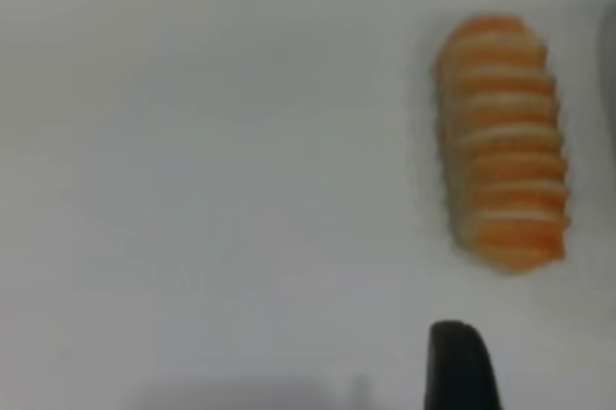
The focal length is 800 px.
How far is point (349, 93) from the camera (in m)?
0.47
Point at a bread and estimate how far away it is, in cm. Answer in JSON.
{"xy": [505, 167], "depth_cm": 42.0}
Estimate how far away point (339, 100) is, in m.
0.47
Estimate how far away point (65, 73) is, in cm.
45.9
